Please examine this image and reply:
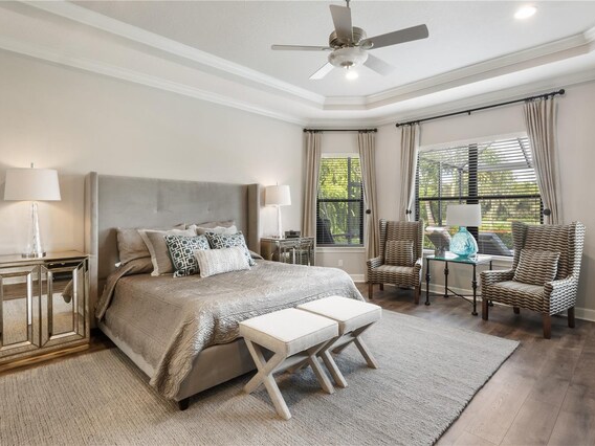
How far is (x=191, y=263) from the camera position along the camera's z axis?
10.8ft

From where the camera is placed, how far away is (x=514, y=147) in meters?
4.48

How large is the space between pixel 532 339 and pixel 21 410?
4210 mm

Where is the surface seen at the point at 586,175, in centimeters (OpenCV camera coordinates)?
(335, -55, 388)

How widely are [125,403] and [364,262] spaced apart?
437cm

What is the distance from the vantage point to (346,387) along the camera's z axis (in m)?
2.38

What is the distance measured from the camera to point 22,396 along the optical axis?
230 cm

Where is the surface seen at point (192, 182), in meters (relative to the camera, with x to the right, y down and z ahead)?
(-1.33, -0.51, 4.26)

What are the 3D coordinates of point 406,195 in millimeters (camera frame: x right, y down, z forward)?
(1775, -450, 5437)

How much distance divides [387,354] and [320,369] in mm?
873

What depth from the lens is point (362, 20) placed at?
3.08m

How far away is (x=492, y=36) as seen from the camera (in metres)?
3.35

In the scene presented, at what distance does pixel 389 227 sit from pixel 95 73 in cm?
430

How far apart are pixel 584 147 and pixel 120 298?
5.22 meters

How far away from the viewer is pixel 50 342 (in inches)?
114

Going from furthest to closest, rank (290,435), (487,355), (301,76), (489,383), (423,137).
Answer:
(423,137) > (301,76) > (487,355) > (489,383) > (290,435)

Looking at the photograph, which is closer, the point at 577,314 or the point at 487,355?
the point at 487,355

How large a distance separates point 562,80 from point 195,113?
4504 mm

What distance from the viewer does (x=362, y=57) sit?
2.57 metres

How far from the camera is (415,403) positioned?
2.19 meters

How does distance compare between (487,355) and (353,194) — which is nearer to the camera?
(487,355)

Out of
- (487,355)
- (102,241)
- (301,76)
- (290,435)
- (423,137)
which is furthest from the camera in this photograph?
(423,137)
